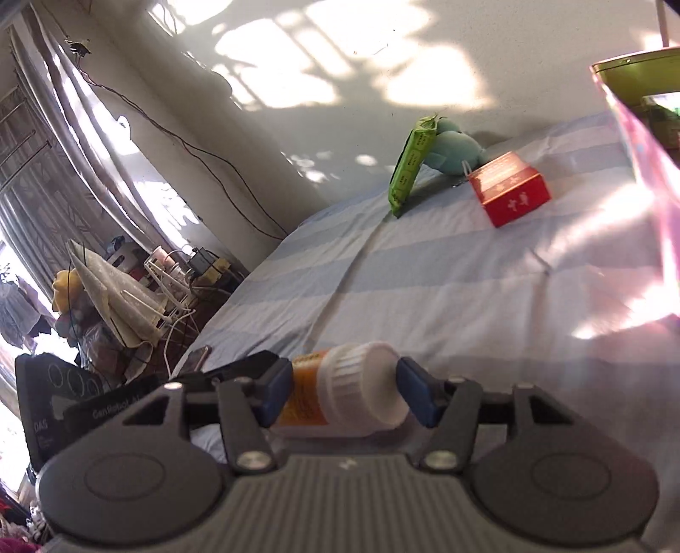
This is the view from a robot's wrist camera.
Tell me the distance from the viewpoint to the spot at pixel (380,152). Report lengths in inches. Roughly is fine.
20
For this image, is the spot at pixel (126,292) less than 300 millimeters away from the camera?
no
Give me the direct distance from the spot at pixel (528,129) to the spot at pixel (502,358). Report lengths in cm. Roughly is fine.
37
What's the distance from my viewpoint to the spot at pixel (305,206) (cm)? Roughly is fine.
73
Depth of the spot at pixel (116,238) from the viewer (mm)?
1172
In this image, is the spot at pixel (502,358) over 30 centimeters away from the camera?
no
